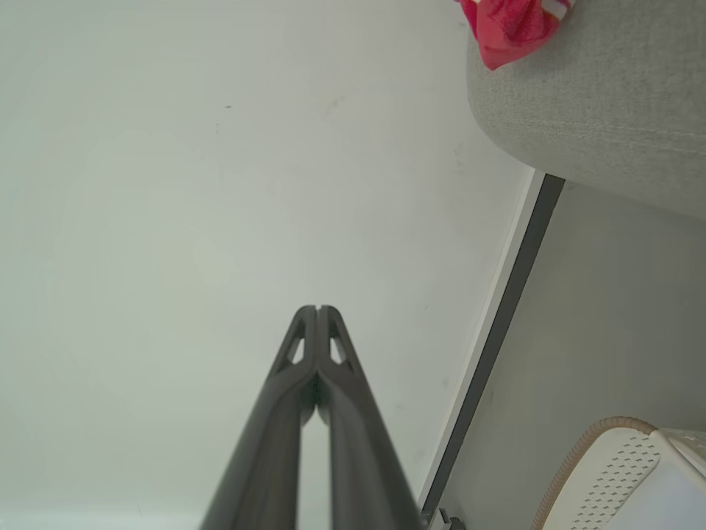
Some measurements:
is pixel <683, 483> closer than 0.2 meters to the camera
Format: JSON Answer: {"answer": false}
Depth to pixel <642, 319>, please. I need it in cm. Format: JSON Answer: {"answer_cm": 52.4}
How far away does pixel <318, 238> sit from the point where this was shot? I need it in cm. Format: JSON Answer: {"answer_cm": 65.5}
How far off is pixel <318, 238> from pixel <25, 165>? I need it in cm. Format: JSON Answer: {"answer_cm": 50.0}
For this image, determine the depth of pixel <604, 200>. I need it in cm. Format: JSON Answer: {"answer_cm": 60.8}
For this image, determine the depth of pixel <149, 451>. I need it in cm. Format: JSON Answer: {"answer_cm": 77.4}
